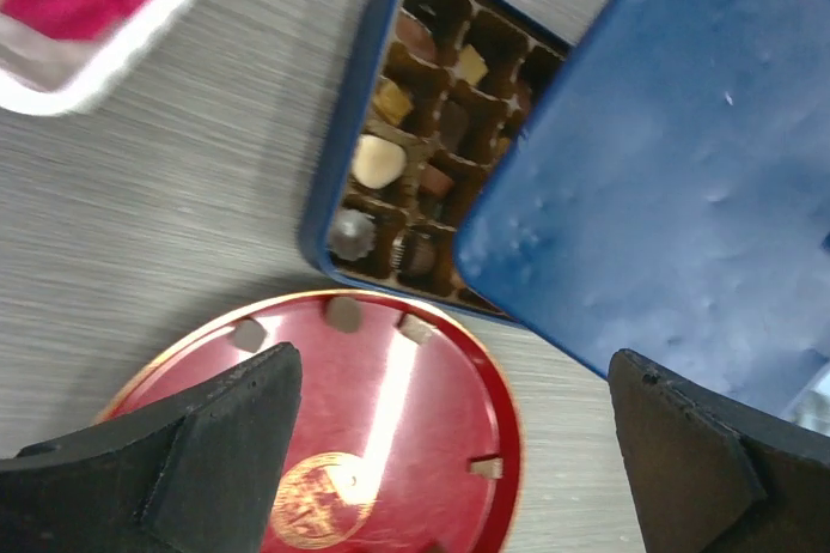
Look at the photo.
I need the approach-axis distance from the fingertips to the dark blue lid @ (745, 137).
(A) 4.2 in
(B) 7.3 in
A
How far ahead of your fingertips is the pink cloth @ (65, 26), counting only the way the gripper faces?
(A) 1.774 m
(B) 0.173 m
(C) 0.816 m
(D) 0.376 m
B
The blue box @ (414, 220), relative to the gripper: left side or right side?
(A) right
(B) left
B
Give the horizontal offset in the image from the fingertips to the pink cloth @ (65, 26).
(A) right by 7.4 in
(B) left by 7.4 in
B
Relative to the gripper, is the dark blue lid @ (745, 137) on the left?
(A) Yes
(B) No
B
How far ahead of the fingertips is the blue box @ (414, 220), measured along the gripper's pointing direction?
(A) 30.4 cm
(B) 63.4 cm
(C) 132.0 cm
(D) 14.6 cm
D
